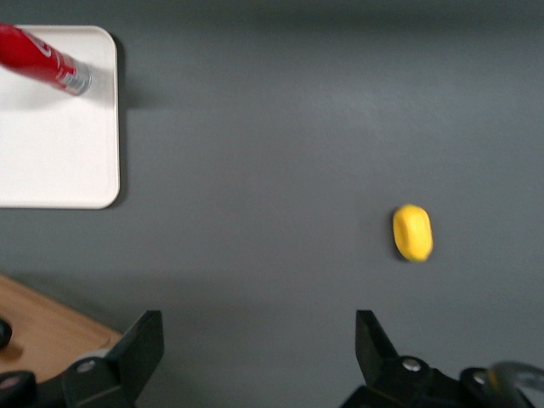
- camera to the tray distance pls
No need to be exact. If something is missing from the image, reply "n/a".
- 50 centimetres.
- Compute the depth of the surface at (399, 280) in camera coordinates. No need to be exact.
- 51 centimetres.
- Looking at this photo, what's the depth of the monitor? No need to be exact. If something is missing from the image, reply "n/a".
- n/a
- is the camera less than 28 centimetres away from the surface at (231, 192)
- No.
